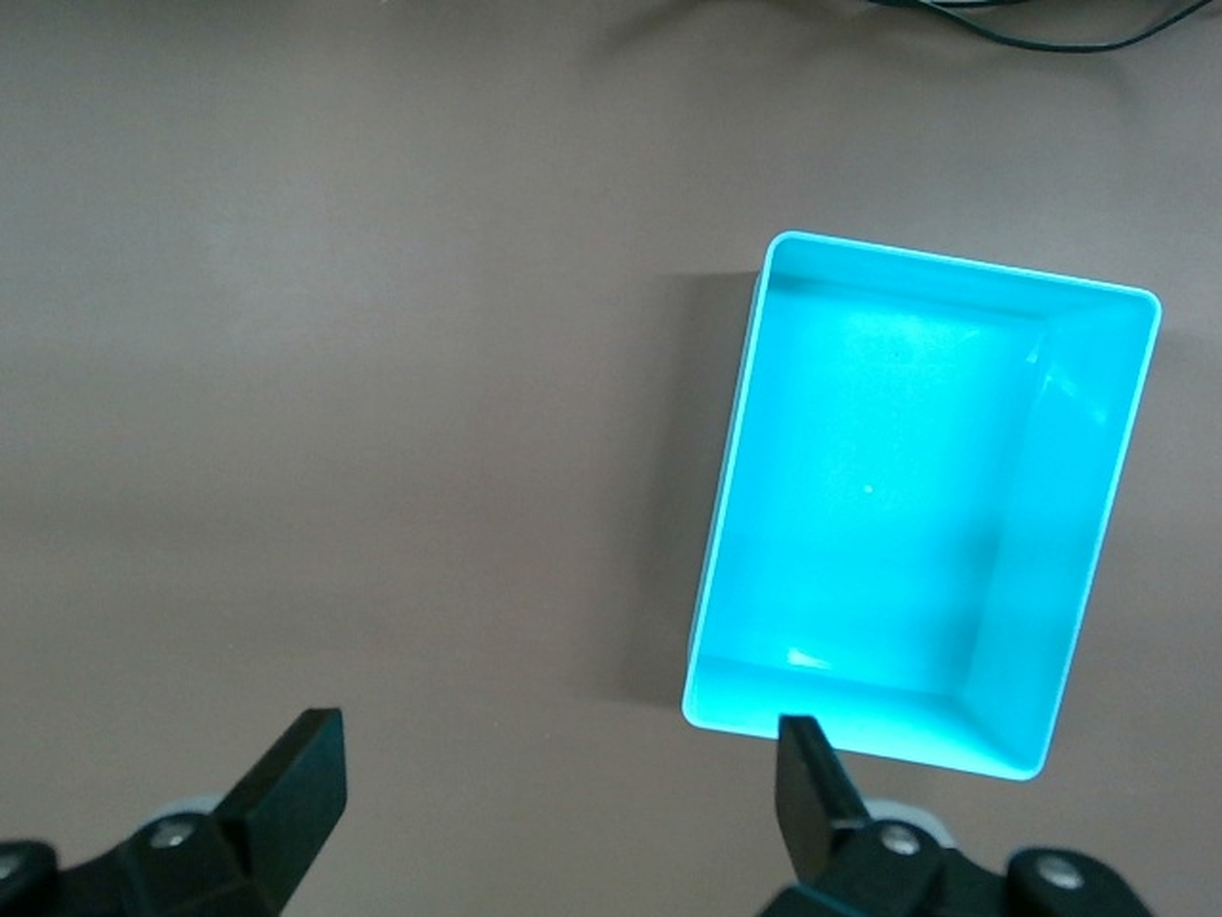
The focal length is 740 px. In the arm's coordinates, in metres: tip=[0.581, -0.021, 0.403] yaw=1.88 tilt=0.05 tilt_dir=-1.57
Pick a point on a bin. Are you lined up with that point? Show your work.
Bin: at (1072, 533)
Going straight down, the gripper lands at: (622, 485)
Offset right in the picture ~ 0.301 m
Offset up in the picture ~ -0.025 m
Picture right, in the arm's axes = (cos(yaw), sin(yaw)) = (cos(1.88), sin(1.88)) = (-0.304, 0.953)
Picture up, in the arm's axes = (-sin(yaw), cos(yaw)) = (-0.953, -0.304)
Move = offset right * picture right + offset up * picture up = 0.301 * (-0.304, 0.953) + (-0.025) * (-0.953, -0.304) = (-0.068, 0.294) m
Target = tip + move = (0.581, -0.021) + (-0.068, 0.294) = (0.513, 0.273) m
Distance to move = sqrt((-0.068)**2 + 0.294**2) = 0.302 m
Lined up (within 0.02 m)? 0.302 >= 0.02, so no
